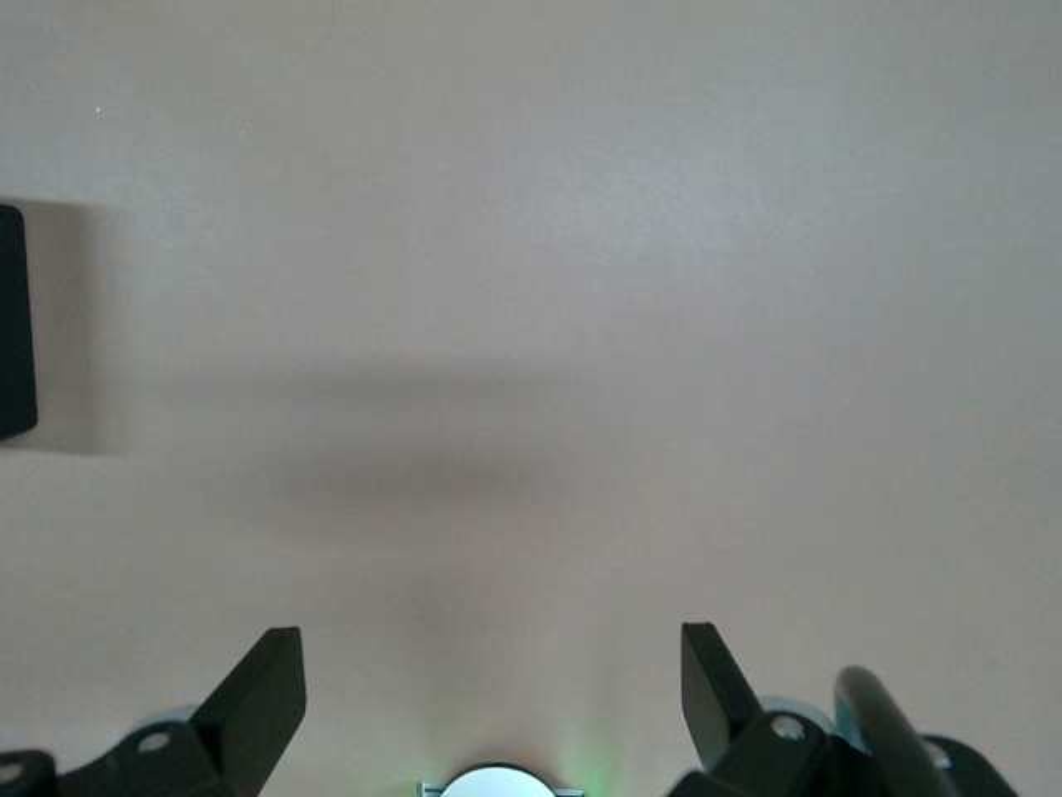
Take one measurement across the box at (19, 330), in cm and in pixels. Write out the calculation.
Real size ≈ 21.8 cm
Opposite edges: (19, 210), (19, 434)
Size in pixels = 434 - 210 = 224 px
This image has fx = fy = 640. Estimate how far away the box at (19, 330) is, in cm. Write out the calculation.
Distance from the camera = focal length · real size / size in pixels = 640 · 21.8 / 224 = 62.3 cm
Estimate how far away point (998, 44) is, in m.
0.551
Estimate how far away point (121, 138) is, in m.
0.603
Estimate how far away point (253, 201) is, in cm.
60.9
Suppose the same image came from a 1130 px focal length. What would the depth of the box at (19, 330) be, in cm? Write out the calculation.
Distance from the camera = focal length · real size / size in pixels = 1130 · 21.8 / 224 = 110.0 cm
